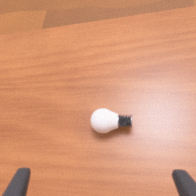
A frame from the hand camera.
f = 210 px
Euclidean distance point (59, 162) to the bulb @ (109, 121) (metres) ... 0.06
point (117, 166) camera distance (metres) ... 0.18
the bulb @ (109, 121) camera distance (metres) ... 0.18
point (52, 30) distance to camera (metres) ... 0.27
distance point (117, 166) to point (52, 30) (metres) ... 0.19
shallower of point (141, 10) and point (77, 194) ... point (77, 194)
closer to camera (point (59, 162) vs point (135, 39)) ... point (59, 162)
